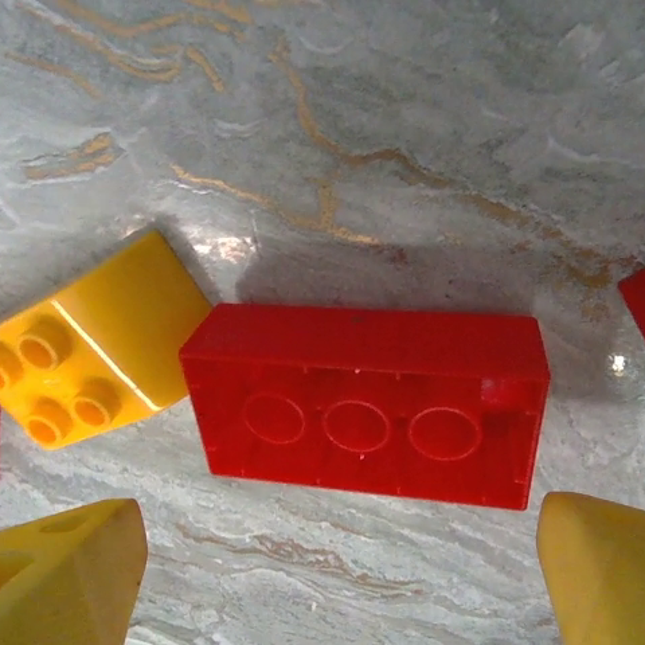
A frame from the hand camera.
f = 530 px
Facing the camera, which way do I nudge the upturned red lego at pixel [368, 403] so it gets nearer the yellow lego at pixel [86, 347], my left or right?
right
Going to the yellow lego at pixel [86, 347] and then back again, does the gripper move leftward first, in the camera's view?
yes
